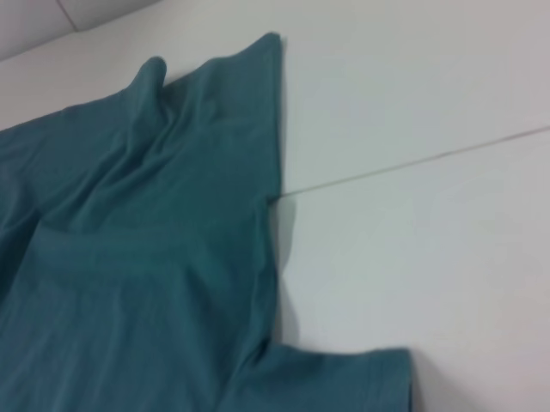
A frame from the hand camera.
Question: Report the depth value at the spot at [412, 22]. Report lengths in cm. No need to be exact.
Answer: 51 cm

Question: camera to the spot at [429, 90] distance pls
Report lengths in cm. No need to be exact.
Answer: 42 cm

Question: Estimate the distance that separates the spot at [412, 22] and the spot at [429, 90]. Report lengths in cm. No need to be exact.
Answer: 12 cm

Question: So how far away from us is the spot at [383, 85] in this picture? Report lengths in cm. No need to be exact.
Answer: 45 cm

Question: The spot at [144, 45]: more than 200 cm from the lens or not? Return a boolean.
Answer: False

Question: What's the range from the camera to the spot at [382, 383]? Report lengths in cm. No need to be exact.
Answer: 26 cm

